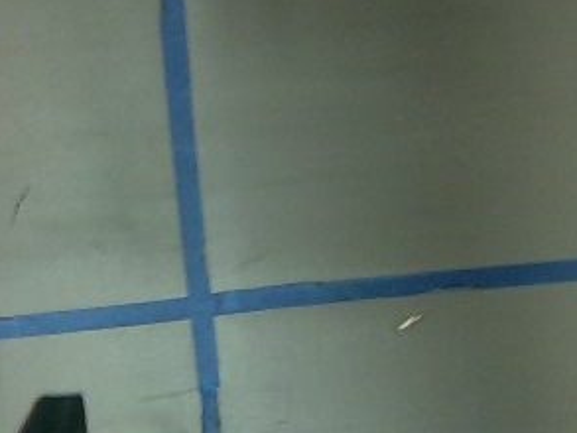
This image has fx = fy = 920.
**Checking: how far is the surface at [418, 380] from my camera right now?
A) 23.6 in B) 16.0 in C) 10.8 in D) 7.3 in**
B) 16.0 in

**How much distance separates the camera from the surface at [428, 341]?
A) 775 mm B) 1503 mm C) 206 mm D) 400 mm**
D) 400 mm

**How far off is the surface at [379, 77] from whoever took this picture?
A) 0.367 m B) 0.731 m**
A) 0.367 m

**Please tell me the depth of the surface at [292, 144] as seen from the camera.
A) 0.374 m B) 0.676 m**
A) 0.374 m

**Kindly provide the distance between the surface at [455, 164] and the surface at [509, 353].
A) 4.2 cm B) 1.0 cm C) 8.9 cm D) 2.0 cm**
C) 8.9 cm

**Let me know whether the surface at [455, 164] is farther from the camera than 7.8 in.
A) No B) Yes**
B) Yes

